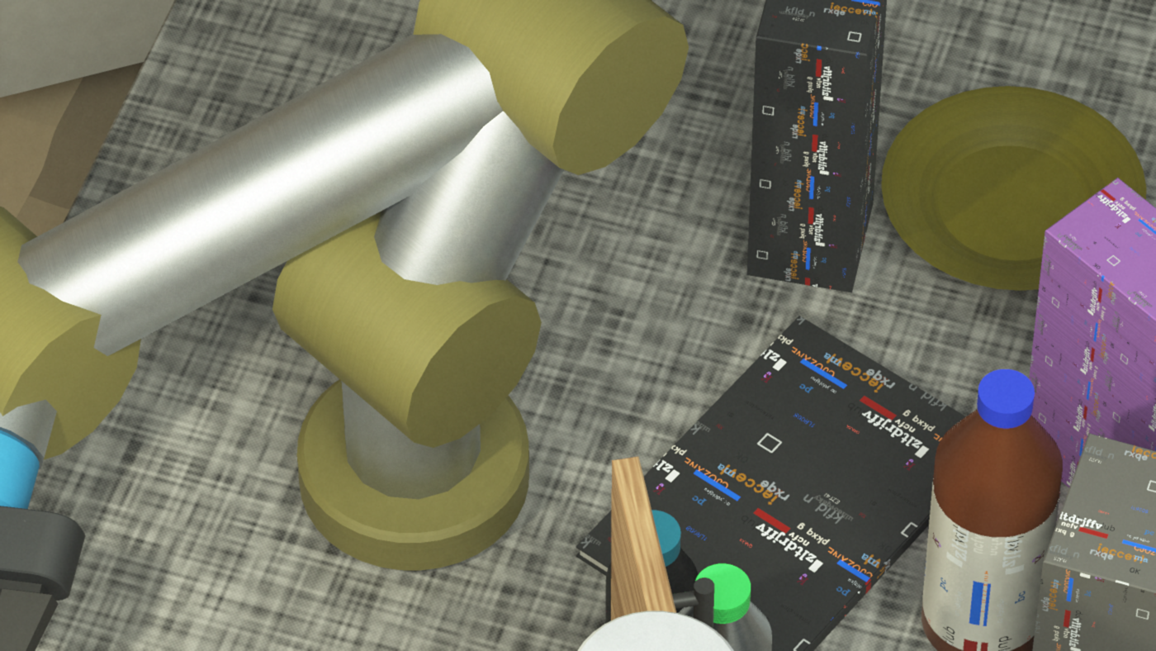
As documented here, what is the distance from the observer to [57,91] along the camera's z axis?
4.272m

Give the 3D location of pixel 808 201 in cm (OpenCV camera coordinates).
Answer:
(13.5, -7.2, 300.2)

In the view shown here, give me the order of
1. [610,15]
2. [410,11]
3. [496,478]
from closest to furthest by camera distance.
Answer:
[610,15] < [496,478] < [410,11]

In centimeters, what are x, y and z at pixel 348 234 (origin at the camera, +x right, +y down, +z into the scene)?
(-12.6, -5.0, 282.6)

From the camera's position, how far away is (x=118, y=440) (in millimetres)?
2994

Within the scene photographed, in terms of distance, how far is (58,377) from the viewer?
2.819 m

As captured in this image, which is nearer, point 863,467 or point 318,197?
point 318,197

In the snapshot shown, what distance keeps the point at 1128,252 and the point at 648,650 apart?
551mm

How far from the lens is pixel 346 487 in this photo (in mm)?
2930

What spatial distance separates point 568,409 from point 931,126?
300mm

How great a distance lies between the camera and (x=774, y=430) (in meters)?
2.985

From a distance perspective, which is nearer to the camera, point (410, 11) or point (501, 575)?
point (501, 575)

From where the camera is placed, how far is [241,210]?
9.150 ft

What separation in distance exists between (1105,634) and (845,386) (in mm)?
302

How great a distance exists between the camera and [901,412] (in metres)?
2.993

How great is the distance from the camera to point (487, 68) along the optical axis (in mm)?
2756

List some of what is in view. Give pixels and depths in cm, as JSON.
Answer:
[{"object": "bottle", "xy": [991, 522], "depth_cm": 278.3}, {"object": "box", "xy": [814, 139], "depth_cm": 295.6}]

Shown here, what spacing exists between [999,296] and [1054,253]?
22.3 cm
